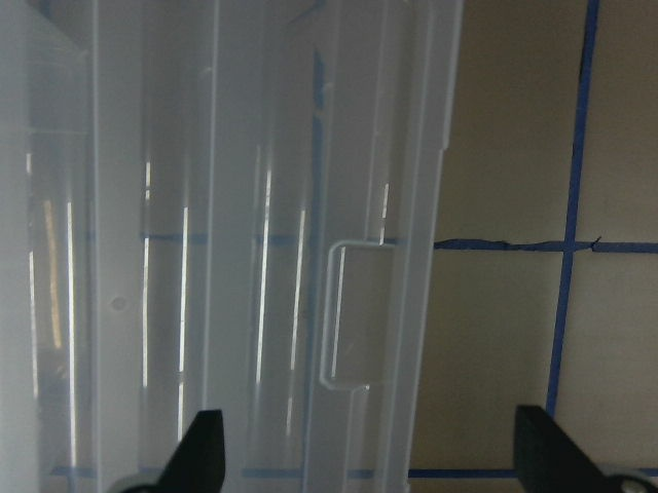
Query: Distance of pixel 536,258 relative to pixel 314,40? Report lengths in metres.
Result: 0.286 metres
Query: How much distance separates the camera from pixel 325,151? Report lengths in metres.
Result: 0.434 metres
Query: Please tell me the depth of pixel 516,278 as seen from the camera. Report lengths in metres.
Result: 0.458 metres
Query: Looking at this photo, what's the depth of pixel 181,310? Report lengths in metres.
Result: 0.456 metres
Query: how far away is pixel 314,40 from the camera in this shot
Report lengths in metres.
Result: 0.416 metres
Query: Tell me how far into the scene pixel 552,459 sits, measured from the camera. Report lengths in metres.
Result: 0.119 metres
Query: Please tell me the depth of pixel 399,255 as seen from the camera. Report lengths in metres.
Result: 0.451 metres
